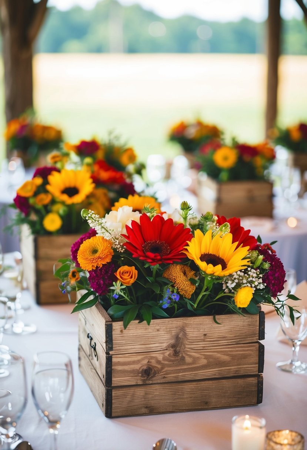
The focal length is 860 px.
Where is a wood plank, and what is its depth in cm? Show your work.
Location: (185, 333)
Edge pixels: (113, 339), (258, 327)
Size in pixels = √((258 − 113)² + (339 − 327)²) = 145 px
Physical size ≈ 24.0 cm
Distance from the camera = focal length × physical size ÷ size in pixels = 860 × 24.0 ÷ 145 = 142.3 cm
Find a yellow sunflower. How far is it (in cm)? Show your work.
Location: (216, 254)
Edge pixels: (187, 245), (249, 264)
Size in pixels = √((249 − 187)² + (264 − 245)²) = 65 px
Physical size ≈ 10.3 cm
Distance from the camera = focal length × physical size ÷ size in pixels = 860 × 10.3 ÷ 65 = 136.3 cm
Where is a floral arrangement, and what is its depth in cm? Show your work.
Location: (170, 264)
Edge pixels: (60, 260), (283, 273)
Size in pixels = √((283 − 60)² + (273 − 260)²) = 223 px
Physical size ≈ 36.7 cm
Distance from the camera = focal length × physical size ÷ size in pixels = 860 × 36.7 ÷ 223 = 141.5 cm
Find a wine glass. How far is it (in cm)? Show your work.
Location: (16, 296)
Edge pixels: (14, 252), (18, 333)
Size in pixels = √((18 − 14)² + (333 − 252)²) = 81 px
Physical size ≈ 16.7 cm
Distance from the camera = focal length × physical size ÷ size in pixels = 860 × 16.7 ÷ 81 = 177.3 cm
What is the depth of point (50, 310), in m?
1.927
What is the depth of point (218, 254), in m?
1.385
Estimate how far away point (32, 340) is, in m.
1.716
